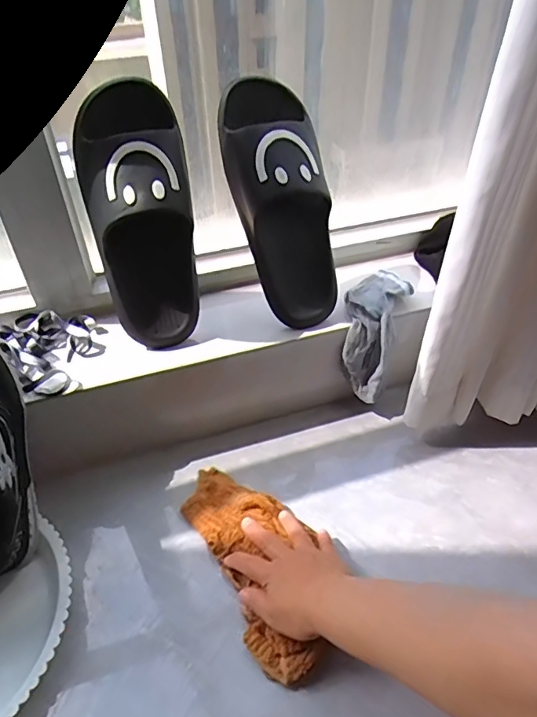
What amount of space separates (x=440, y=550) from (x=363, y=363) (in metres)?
0.229

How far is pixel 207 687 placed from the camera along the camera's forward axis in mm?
460

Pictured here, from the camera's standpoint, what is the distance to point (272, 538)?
0.521 m

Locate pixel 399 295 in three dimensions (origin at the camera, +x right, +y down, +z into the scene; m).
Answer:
(0.164, -0.078, 0.645)

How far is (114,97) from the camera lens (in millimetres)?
522

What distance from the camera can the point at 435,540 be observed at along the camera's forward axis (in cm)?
55.0

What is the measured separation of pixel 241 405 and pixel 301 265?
8.27 inches

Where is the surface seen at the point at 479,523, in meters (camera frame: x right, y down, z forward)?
(0.230, 0.180, 0.562)

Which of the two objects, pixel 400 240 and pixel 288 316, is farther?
pixel 400 240

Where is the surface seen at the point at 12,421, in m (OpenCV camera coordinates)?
(-0.261, 0.065, 0.527)

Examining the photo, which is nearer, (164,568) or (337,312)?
(164,568)

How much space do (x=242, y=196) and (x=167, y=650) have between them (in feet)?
1.539

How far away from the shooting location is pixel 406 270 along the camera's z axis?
2.286ft

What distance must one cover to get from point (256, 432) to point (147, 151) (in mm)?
371

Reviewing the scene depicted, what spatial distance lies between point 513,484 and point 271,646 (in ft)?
1.079

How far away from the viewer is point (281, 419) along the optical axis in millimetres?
699

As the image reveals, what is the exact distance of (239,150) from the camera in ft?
1.854

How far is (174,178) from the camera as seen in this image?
53.0cm

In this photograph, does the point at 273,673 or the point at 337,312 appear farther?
the point at 337,312

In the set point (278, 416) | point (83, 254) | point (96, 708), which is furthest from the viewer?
point (278, 416)

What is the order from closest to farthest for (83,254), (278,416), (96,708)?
(96,708) → (83,254) → (278,416)

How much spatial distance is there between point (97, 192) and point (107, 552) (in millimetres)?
381

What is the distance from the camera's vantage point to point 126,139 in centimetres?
52.5
